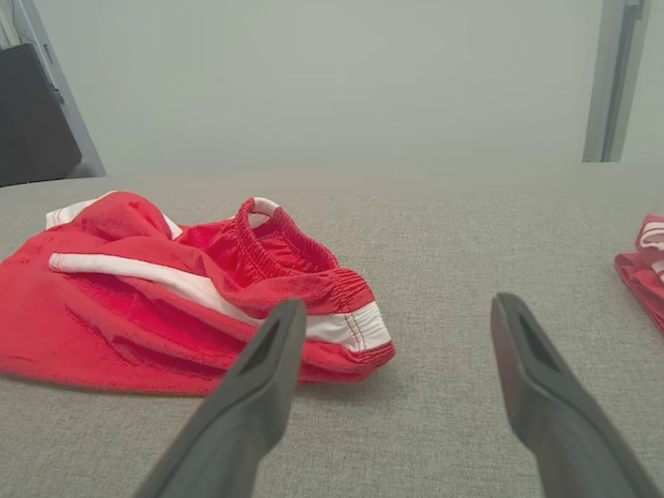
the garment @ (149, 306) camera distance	31 cm
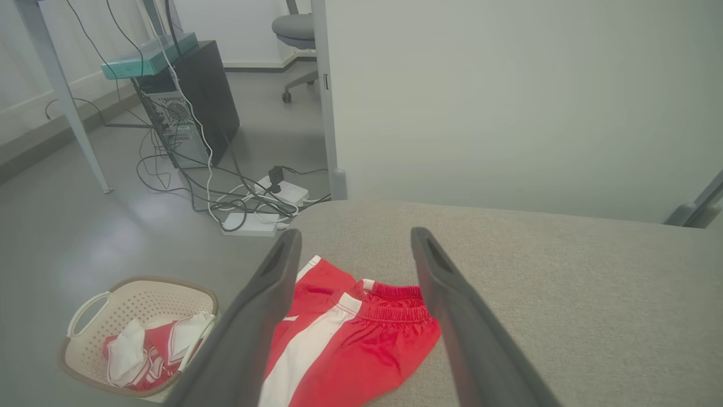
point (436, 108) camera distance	66 cm
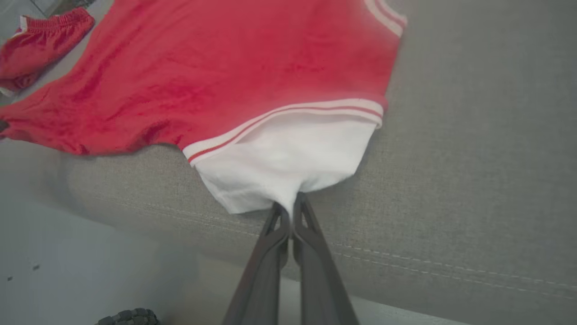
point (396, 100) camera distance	16 cm
